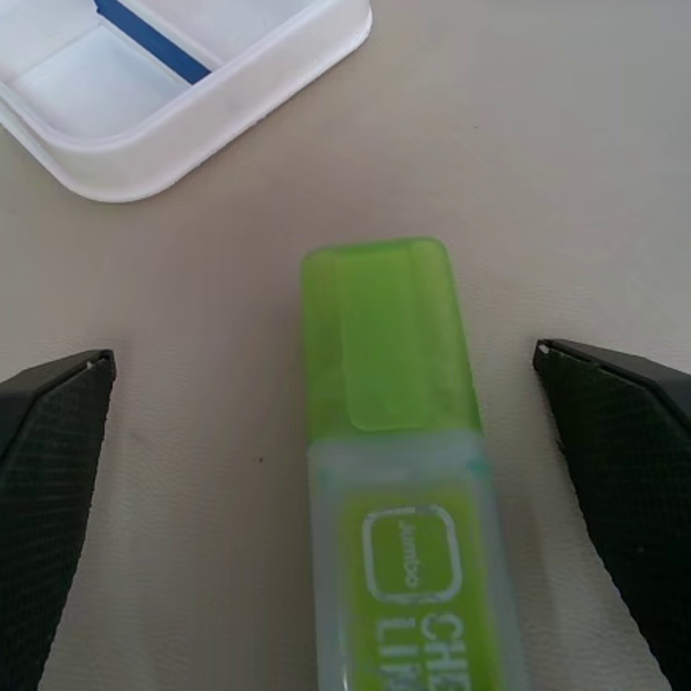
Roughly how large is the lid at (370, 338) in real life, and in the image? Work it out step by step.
True span ≈ 2.2 cm
Edge pixels: (304, 344), (461, 332)
Apparent span = √((461 − 304)² + (344 − 332)²) = 157 px
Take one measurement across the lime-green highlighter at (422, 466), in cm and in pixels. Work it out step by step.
True span ≈ 2.2 cm
Edge pixels: (310, 472), (487, 464)
Apparent span = √((487 − 310)² + (472 − 464)²) = 177 px
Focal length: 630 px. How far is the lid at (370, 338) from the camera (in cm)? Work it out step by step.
Distance = focal length × true span / apparent span = 630 × 2.2 / 157 = 8.8 cm
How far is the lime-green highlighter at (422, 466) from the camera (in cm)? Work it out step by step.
Distance = focal length × true span / apparent span = 630 × 2.2 / 177 = 7.8 cm
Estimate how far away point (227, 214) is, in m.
0.123
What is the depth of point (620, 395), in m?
0.075
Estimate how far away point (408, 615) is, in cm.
6.9
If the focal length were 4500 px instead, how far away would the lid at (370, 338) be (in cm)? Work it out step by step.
Distance = focal length × true span / apparent span = 4500 × 2.2 / 157 = 63.1 cm
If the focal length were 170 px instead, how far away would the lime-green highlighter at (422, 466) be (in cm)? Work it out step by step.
Distance = focal length × true span / apparent span = 170 × 2.2 / 177 = 2.1 cm
